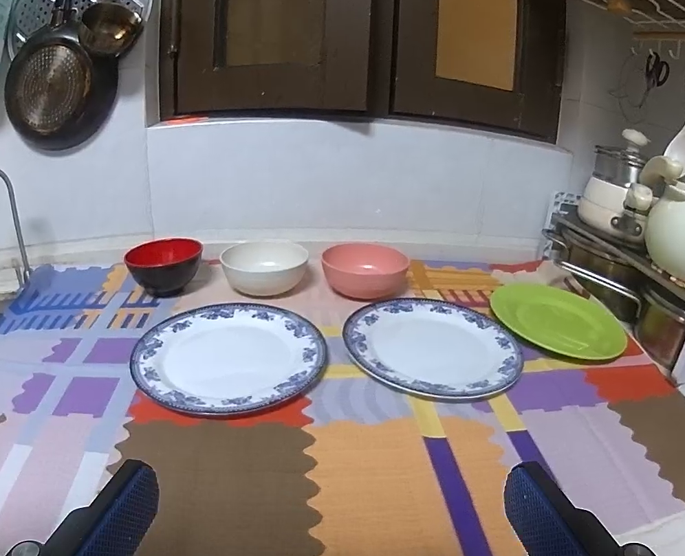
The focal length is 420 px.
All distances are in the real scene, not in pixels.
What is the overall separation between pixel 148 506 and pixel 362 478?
24.6cm

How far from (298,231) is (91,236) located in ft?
1.208

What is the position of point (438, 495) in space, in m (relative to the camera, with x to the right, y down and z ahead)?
(0.075, 0.165, 0.289)

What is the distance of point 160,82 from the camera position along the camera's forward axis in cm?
62.5

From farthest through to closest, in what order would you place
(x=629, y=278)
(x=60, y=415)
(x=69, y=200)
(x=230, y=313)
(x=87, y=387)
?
(x=69, y=200), (x=629, y=278), (x=230, y=313), (x=87, y=387), (x=60, y=415)

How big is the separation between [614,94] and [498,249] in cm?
40.6

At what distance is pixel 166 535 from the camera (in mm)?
236

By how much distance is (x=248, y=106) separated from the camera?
633mm

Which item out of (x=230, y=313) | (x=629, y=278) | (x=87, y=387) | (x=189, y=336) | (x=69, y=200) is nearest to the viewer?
(x=87, y=387)

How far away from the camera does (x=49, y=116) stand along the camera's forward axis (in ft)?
1.713

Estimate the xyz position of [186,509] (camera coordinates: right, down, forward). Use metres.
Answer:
(-0.115, 0.166, 0.261)

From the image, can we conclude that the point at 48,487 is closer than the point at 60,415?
Yes

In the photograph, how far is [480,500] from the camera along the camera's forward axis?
11.20 inches

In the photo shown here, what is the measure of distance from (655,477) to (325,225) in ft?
1.956

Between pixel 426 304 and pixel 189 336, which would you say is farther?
pixel 426 304

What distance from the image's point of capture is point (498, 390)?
397 millimetres

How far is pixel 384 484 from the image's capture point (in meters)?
0.299

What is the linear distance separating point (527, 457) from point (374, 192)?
487 millimetres

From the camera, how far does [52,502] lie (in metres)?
0.240

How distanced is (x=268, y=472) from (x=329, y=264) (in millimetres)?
319

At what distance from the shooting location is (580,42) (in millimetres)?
628

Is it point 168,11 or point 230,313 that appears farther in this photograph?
point 168,11

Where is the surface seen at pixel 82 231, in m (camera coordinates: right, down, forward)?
(-0.454, -0.097, 0.647)
